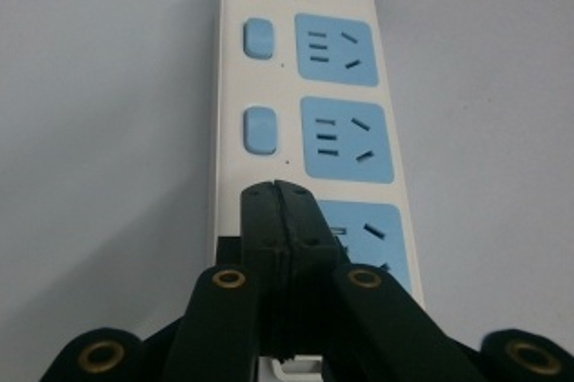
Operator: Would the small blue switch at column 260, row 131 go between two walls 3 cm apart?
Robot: yep
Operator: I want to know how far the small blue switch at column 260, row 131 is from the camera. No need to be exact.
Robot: It's about 14 cm away.
